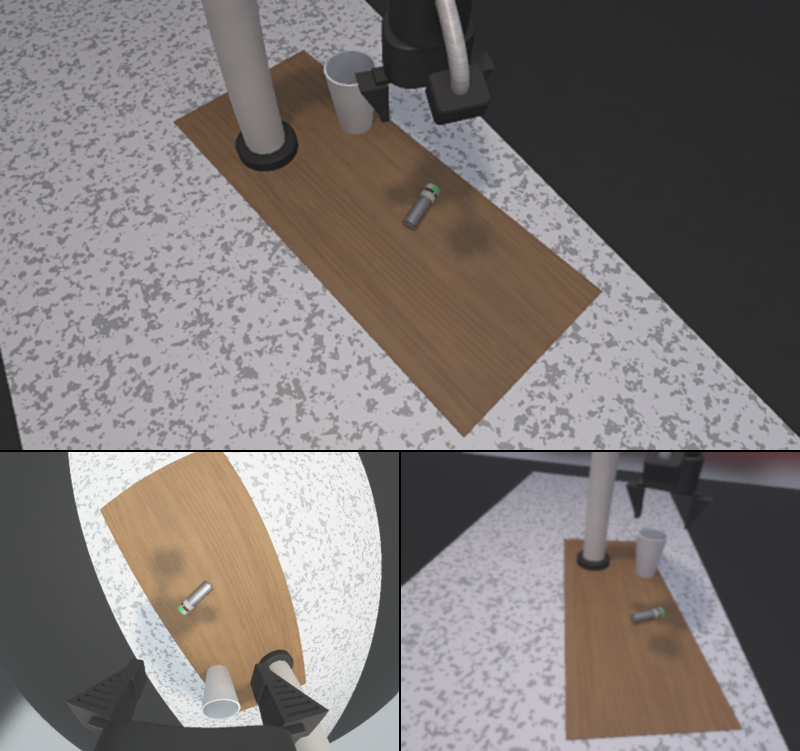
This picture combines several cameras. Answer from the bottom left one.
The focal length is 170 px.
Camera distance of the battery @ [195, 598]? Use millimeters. ~287 mm
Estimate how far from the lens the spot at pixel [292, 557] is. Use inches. ~11.0 in
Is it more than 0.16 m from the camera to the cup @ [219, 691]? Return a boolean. true
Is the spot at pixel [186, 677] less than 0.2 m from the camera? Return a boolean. false
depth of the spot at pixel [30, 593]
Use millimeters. ~964 mm
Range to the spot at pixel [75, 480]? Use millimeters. ~227 mm
